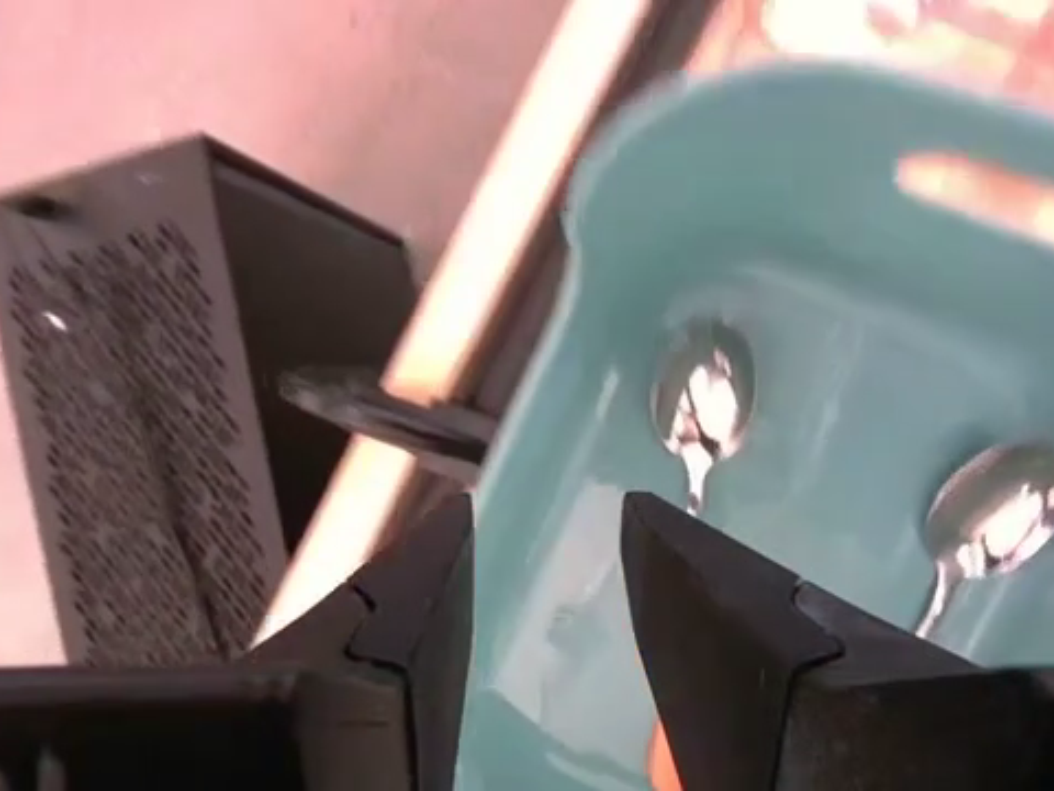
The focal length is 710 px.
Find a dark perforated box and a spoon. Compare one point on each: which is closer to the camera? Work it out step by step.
Dark perforated box: pixel (192, 277), depth ≈ 58.6 cm
Spoon: pixel (1006, 502), depth ≈ 21.2 cm
Comparison: 21.2 < 58.6
Closer: spoon
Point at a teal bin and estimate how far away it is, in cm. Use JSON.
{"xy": [947, 337], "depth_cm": 22.5}
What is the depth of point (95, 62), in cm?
120.7
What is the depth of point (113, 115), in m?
1.207
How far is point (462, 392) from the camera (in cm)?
25.6
